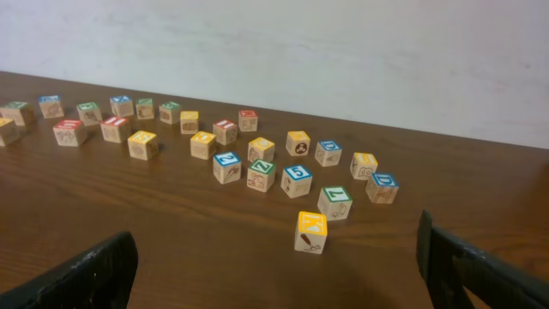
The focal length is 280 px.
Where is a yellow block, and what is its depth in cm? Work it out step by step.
Pixel: (313, 226)
Opposite edges: (299, 221), (326, 225)
Apparent size = sqrt((326 - 299)^2 + (225 - 221)^2) = 27 px
True size ≈ 2.9 cm
Depth = focal length * true size / apparent size = 280 * 2.9 / 27 = 30.1 cm
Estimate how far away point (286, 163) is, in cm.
44.0
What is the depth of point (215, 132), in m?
0.470
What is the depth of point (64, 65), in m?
0.625
